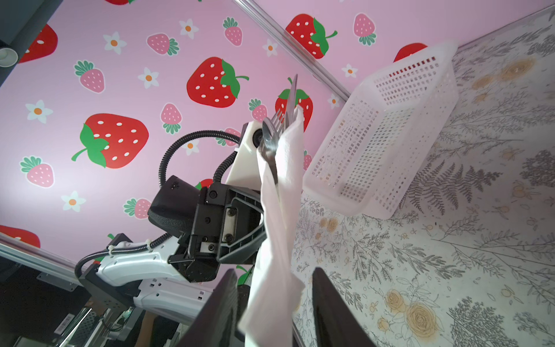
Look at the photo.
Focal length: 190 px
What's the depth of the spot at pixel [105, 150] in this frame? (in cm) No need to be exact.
62 cm
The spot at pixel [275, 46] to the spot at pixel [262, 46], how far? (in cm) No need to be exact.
5 cm
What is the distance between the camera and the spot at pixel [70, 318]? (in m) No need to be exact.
0.64 m
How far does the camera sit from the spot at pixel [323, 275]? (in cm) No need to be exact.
9 cm
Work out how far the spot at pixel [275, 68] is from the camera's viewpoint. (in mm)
772 mm
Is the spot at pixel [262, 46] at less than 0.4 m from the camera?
No
